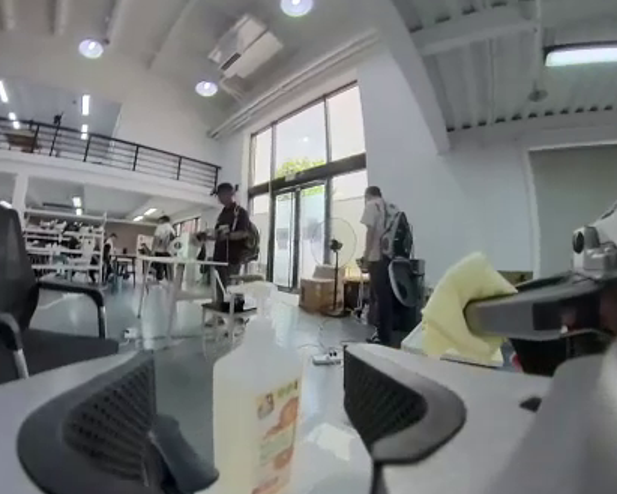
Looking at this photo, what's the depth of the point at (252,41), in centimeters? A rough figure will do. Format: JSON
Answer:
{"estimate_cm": 343}
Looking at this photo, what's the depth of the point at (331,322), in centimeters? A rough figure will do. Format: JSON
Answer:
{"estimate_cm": 305}
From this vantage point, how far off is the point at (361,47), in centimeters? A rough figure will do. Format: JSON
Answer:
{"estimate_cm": 332}
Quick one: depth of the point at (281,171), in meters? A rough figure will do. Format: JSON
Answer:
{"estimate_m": 5.29}
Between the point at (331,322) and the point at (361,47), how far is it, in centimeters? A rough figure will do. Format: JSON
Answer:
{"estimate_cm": 458}
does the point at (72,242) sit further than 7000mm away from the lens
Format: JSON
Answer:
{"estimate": false}
